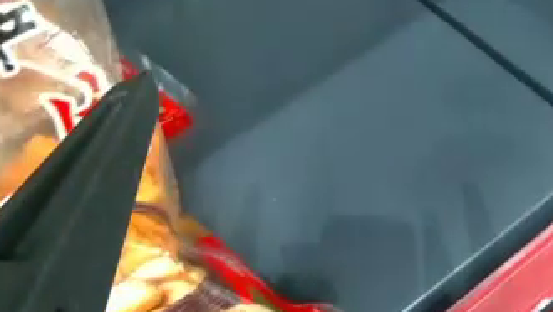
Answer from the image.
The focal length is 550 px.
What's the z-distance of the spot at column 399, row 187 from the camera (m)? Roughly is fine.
0.28 m.
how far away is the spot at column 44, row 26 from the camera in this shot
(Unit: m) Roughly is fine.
0.22 m.
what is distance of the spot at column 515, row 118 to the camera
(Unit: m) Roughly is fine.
0.28 m.
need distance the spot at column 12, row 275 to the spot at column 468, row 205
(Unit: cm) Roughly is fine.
22 cm.
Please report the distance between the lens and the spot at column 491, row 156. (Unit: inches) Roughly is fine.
11 in.
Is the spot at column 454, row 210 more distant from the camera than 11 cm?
Yes.
